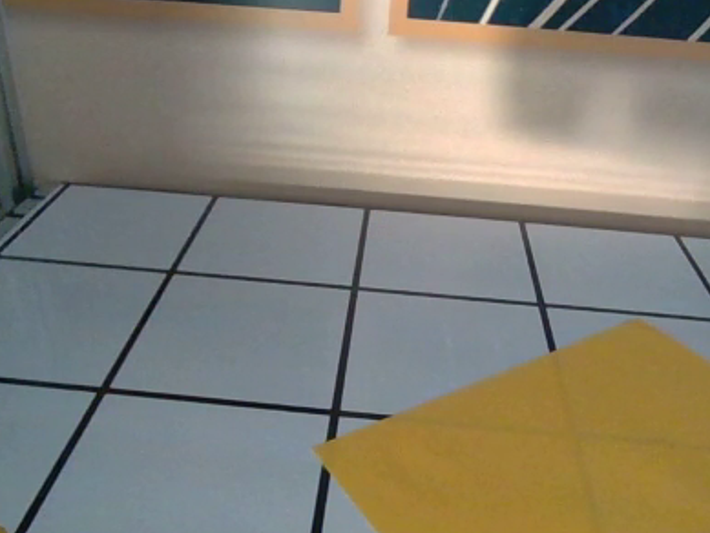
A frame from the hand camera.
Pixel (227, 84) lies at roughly 477 mm from the camera.
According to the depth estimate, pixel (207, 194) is 515 mm from the camera.
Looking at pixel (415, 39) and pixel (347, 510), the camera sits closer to pixel (347, 510).
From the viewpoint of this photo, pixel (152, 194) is 478 mm away.
